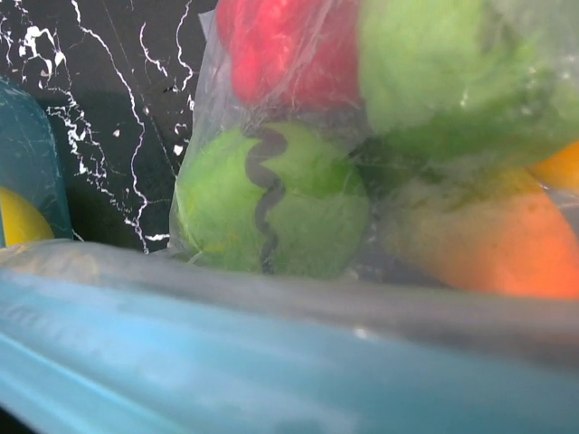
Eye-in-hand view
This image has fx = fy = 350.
Distance of the spot at column 145, row 222 from the lens? Use a full sentence.
Answer:
The estimated depth of the spot at column 145, row 222 from the camera is 23.5 cm.
Any idea how far the spot at column 99, row 240 is from the spot at column 109, row 23? Use a full sentence.
Answer:
The vector from the spot at column 99, row 240 to the spot at column 109, row 23 has a length of 14.9 cm.
Need depth of the spot at column 121, row 27 from the camera. Use a full sentence.
Answer:
In this image, the depth of the spot at column 121, row 27 is roughly 23.7 cm.
how far away is the spot at column 48, row 24 from the camera in this shot
Use a full sentence.
Answer:
The spot at column 48, row 24 lies at roughly 25.1 cm from the camera.
Measure the straight-line distance from the spot at column 145, row 222 to the spot at column 48, row 24. Use a full sentence.
Answer:
The vector from the spot at column 145, row 222 to the spot at column 48, row 24 has a length of 16.3 cm.
What's the distance from my viewpoint to the spot at column 23, row 173? Use a full sentence.
Answer:
The spot at column 23, row 173 is at a depth of 22.4 cm.
Depth estimate for the spot at column 109, row 23, please. Use a full sentence.
Answer:
The camera's distance to the spot at column 109, row 23 comes out to 23.9 cm.
